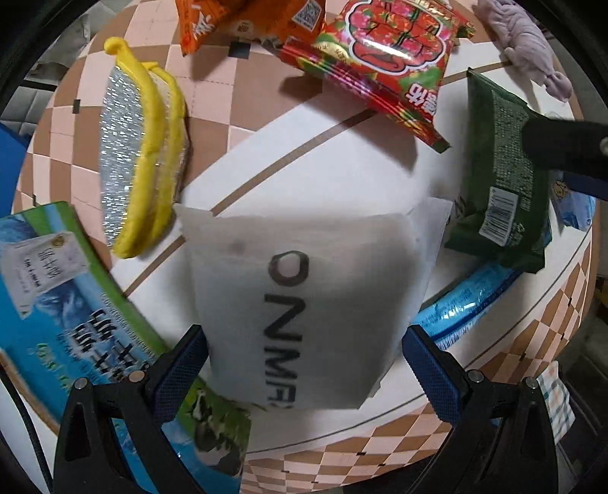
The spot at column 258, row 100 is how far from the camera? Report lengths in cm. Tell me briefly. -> It's roughly 8.1 centimetres from the lens.
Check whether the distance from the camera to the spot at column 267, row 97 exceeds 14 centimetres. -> no
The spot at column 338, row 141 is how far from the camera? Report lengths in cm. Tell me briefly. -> The spot at column 338, row 141 sits about 8.6 centimetres away.
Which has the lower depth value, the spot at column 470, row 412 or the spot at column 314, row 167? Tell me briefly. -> I'd say the spot at column 470, row 412.
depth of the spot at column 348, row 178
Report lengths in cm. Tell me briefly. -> The spot at column 348, row 178 sits about 9.1 centimetres away.
